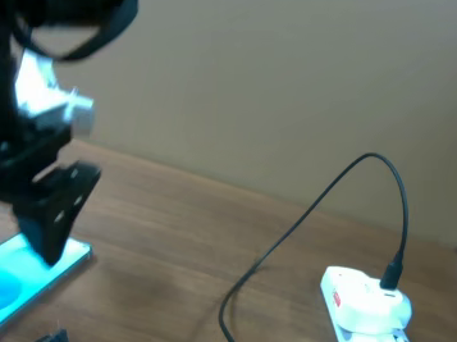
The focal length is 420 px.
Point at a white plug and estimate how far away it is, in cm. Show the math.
Location: (371, 310)
Opposite edges: (333, 291), (406, 325)
Size in pixels = sqrt((406 - 333)^2 + (325 - 291)^2) = 81 px
True size: about 7.1 cm
Distance from the camera = focal length * true size / size in pixels = 420 * 7.1 / 81 = 36.8 cm
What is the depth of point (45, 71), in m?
0.308
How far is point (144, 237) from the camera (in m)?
0.453
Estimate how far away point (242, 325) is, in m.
0.374
